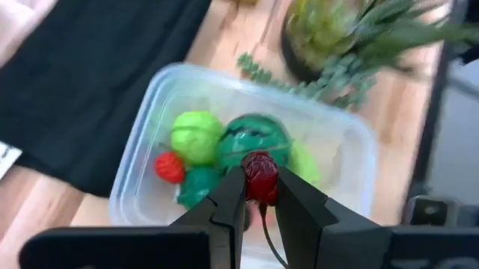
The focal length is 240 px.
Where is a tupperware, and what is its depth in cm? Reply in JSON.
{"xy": [188, 88], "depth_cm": 18.7}
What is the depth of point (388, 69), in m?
0.212
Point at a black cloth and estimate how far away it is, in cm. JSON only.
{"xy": [82, 67], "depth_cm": 23.6}
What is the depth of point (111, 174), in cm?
21.0
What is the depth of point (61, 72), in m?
0.233
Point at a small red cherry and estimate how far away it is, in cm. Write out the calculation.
Location: (168, 164)
Edge pixels: (159, 157), (183, 181)
Size in pixels = √((183 - 159)² + (181 - 157)²) = 34 px
Actual size ≈ 2.8 cm
Depth = focal length × actual size / size in pixels = 240 × 2.8 / 34 = 19.8 cm
